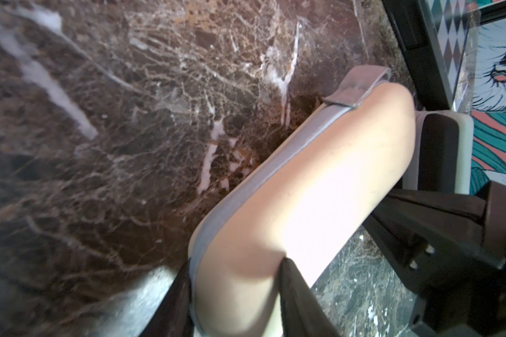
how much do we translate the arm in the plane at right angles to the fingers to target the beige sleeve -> right by 3.3 centimetres; up by 2.4 centimetres
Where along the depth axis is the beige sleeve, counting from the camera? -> 9.3 centimetres
